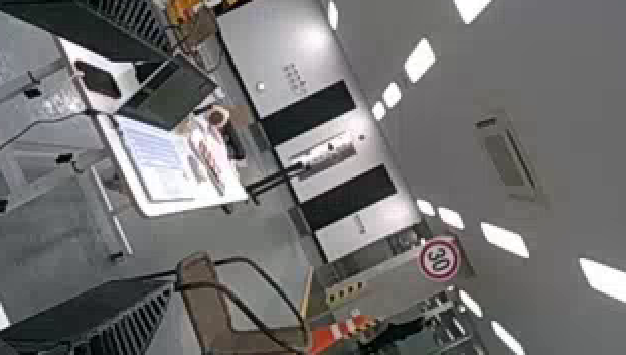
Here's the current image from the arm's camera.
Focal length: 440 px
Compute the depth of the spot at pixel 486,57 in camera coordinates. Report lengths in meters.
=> The spot at pixel 486,57 sits about 3.659 meters away.
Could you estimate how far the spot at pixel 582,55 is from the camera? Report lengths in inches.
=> Approximately 97.2 inches.
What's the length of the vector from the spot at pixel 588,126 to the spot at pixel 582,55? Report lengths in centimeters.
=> The distance is about 49.3 centimeters.
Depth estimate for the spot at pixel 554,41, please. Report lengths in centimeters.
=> Somewhere near 265.6 centimeters.
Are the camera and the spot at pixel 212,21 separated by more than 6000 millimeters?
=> No.
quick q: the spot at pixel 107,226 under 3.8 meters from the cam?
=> Yes.
